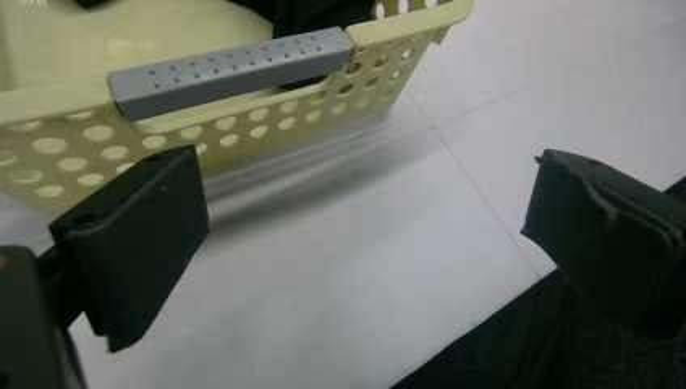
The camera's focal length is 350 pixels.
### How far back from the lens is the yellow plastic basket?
About 116 mm from the camera.

